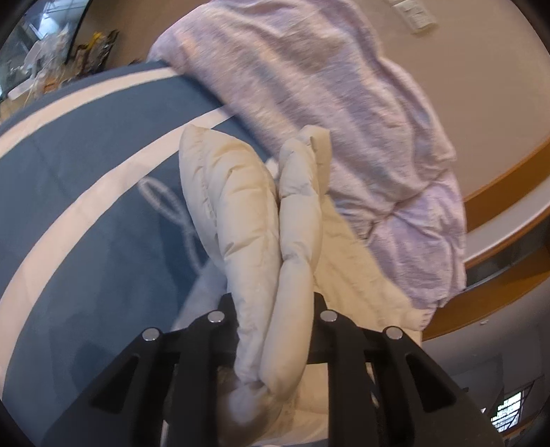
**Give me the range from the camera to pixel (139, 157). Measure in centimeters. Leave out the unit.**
18.4

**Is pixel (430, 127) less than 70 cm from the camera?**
Yes.

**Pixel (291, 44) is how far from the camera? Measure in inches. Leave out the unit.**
10.7

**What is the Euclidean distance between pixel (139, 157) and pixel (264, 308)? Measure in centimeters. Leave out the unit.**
20.0

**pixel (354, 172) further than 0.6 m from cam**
No.

